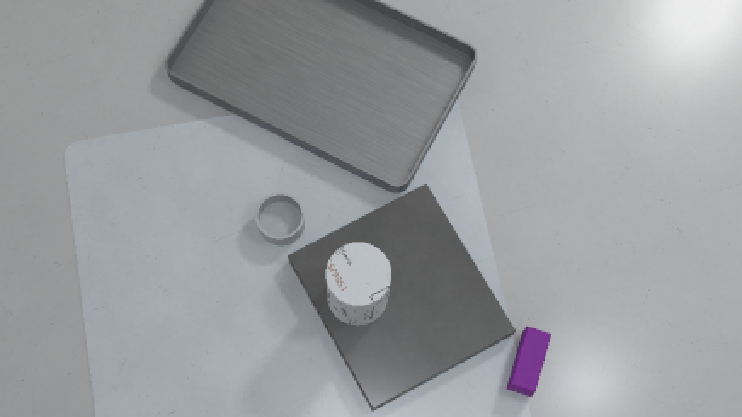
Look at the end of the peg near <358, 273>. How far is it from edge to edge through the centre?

4.2cm.

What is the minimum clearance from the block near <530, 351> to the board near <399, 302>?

0.6cm.

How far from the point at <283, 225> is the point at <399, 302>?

10.0cm.

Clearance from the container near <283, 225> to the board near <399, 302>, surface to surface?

1.0cm.

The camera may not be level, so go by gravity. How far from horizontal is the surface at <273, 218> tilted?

1°.

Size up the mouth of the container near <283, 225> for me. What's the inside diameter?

3.1cm.

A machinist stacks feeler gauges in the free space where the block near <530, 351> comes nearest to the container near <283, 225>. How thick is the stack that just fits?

16.9cm.

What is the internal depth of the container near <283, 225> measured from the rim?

1.2cm.

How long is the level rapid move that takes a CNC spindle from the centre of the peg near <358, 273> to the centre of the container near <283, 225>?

7.9cm.

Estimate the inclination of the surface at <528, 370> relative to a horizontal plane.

0°.

